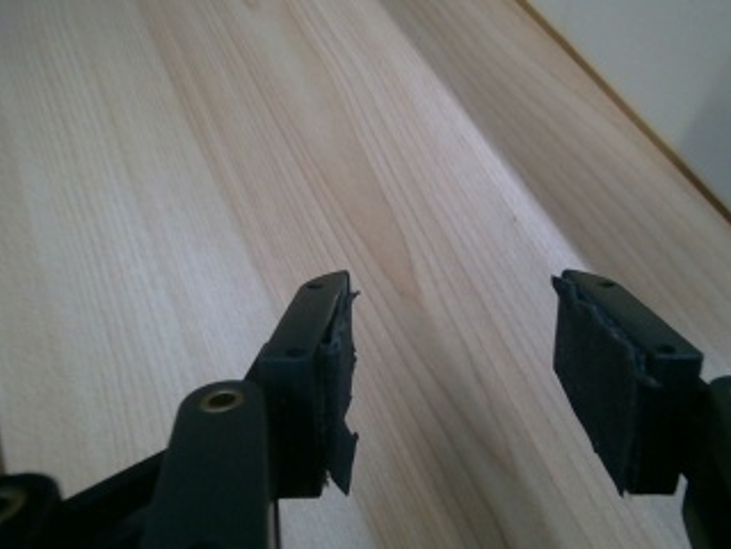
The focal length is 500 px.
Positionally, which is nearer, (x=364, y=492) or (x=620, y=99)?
(x=364, y=492)

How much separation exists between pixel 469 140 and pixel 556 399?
8.7 cm

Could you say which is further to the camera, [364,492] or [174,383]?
[174,383]

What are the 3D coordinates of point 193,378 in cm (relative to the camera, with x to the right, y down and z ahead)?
(-4.8, 2.9, 14.6)

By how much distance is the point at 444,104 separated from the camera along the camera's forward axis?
17.0 centimetres

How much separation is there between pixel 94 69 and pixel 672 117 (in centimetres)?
20.7

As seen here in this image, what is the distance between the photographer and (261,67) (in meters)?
0.189

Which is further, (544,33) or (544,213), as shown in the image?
(544,33)

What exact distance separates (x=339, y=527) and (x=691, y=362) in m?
0.094

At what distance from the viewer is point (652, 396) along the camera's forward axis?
0.064m

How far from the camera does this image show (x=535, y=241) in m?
0.145

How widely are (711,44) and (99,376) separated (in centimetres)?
18.5

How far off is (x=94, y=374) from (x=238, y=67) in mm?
118

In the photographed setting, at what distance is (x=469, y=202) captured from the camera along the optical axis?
15.4cm

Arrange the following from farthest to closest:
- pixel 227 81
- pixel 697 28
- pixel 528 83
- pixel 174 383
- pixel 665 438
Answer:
pixel 227 81, pixel 528 83, pixel 174 383, pixel 697 28, pixel 665 438

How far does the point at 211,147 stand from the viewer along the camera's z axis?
0.177 meters

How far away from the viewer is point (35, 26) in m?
0.216

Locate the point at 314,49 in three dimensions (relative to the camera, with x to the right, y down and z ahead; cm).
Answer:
(-1.9, -8.5, 18.9)

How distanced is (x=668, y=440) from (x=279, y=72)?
17.3cm

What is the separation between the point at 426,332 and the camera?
0.140 metres

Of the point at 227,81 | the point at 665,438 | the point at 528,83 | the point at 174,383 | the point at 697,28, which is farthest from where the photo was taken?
the point at 227,81

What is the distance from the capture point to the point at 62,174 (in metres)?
0.183

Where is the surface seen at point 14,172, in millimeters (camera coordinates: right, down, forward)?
(-123, -36, 187)
